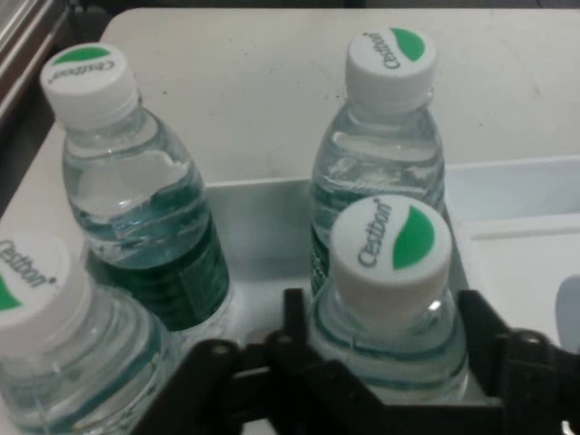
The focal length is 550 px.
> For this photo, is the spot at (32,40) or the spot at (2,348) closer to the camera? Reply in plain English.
The closer one is the spot at (2,348).
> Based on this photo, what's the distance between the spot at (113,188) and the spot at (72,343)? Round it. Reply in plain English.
Around 9 cm.
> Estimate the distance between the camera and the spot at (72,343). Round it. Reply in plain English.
Approximately 15 cm.
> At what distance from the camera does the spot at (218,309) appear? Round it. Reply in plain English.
About 31 cm from the camera.
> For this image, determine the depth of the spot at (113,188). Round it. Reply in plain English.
It's 22 cm away.
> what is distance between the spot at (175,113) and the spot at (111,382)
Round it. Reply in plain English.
~34 cm
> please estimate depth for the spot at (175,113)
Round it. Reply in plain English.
The depth is 47 cm.
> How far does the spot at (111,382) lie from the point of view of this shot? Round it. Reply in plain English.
It's 17 cm away.
